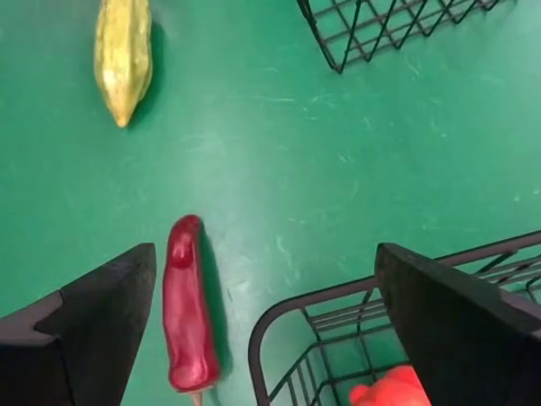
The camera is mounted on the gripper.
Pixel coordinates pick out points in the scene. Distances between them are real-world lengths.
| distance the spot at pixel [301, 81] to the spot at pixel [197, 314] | 0.211 metres. |
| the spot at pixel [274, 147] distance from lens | 0.311 metres. |
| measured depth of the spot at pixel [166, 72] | 0.343 metres. |
